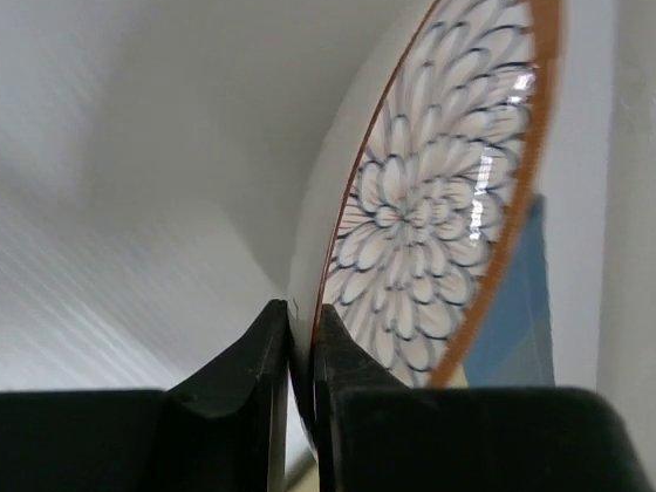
[request] Between pixel (473, 286) and the plate at (438, 206), how far is it? No need to be exact. Use a full sentence.
[reply] As the crow flies, the plate at (438, 206) to pixel (473, 286) is 60 millimetres.
[request] Distance, pixel (622, 378) to pixel (387, 355)? No need to be exact. Use a full sentence.
[reply] The segment joining pixel (622, 378) and pixel (387, 355) has a length of 581 millimetres.
[request] Work out how far pixel (551, 69) is from the camera's viewpoint. No need to be exact. Tell me briefly.
[reply] The depth of pixel (551, 69) is 212 millimetres.
